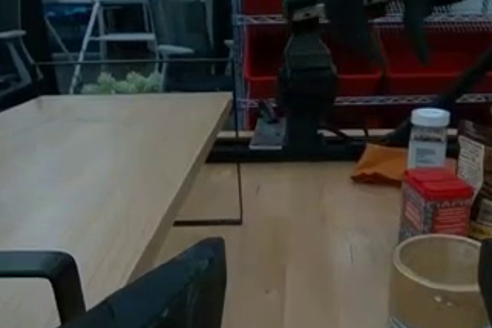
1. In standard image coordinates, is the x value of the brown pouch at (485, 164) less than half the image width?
no
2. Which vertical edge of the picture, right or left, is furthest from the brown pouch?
left
